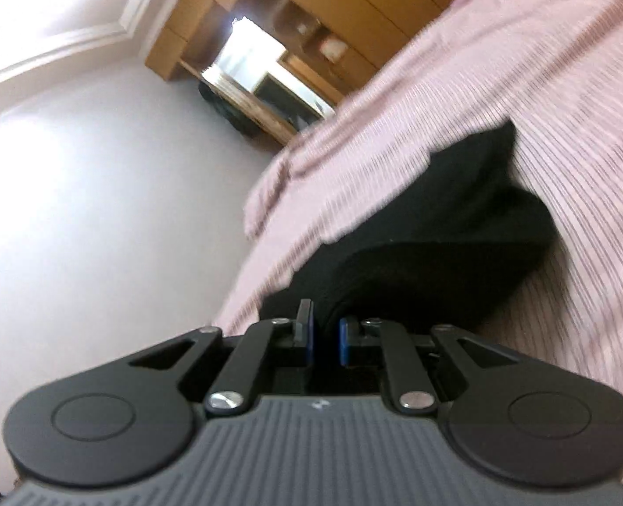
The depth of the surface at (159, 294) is 1.80 meters.
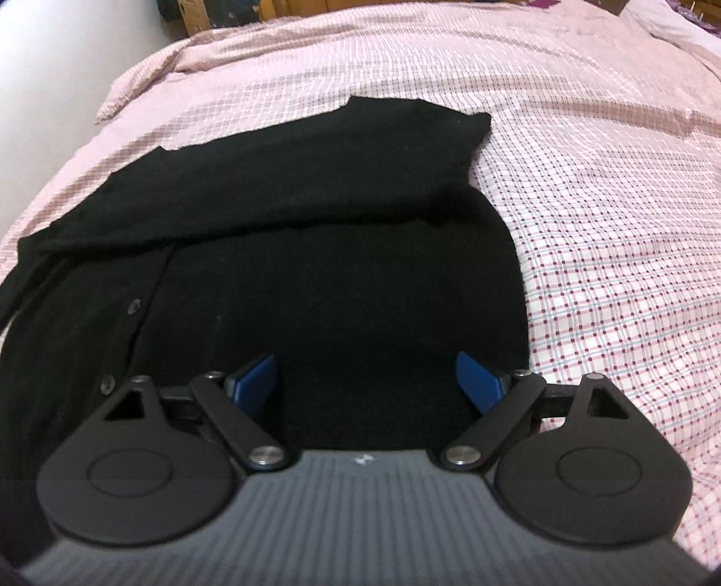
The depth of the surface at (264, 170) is 0.27 meters.
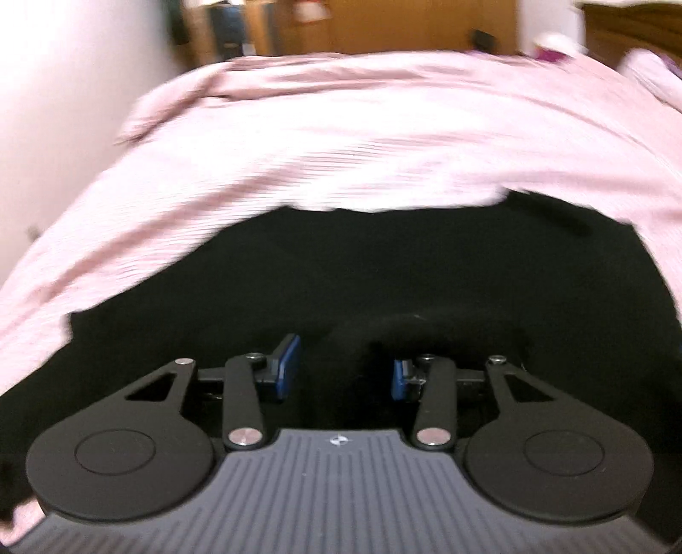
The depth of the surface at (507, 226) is 0.27 meters.
